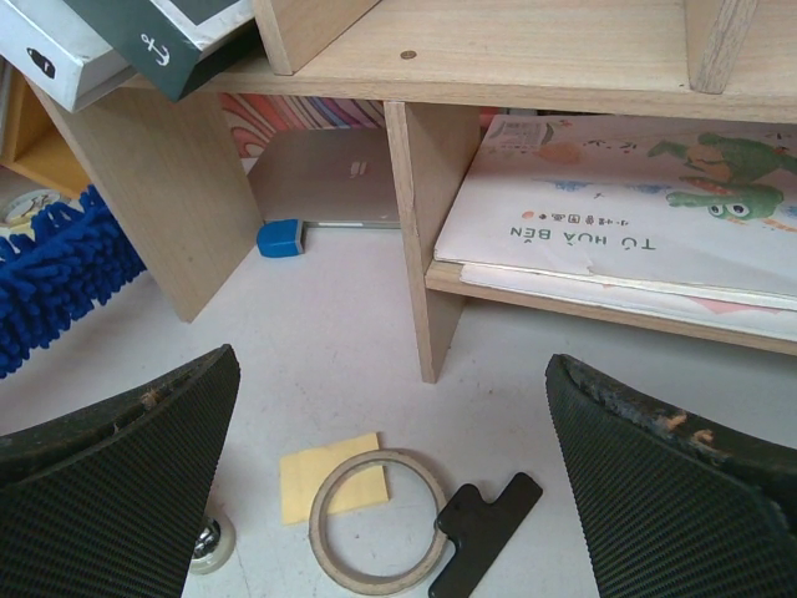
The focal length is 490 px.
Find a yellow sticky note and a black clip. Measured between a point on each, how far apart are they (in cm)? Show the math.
Yellow sticky note: at (305, 470), depth ~ 36.5 cm
Black clip: at (480, 528), depth ~ 31.5 cm
Offset in the image plane ~ 12.3 cm
Depth offset = 36.5 - 31.5 = 5.0 cm
Distance = sqrt(offset in the image plane**2 + depth offset**2) = sqrt(12.3**2 + 5.0**2) = 13.3 cm
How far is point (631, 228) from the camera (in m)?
0.30
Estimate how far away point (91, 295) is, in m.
0.42
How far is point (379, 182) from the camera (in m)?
0.60
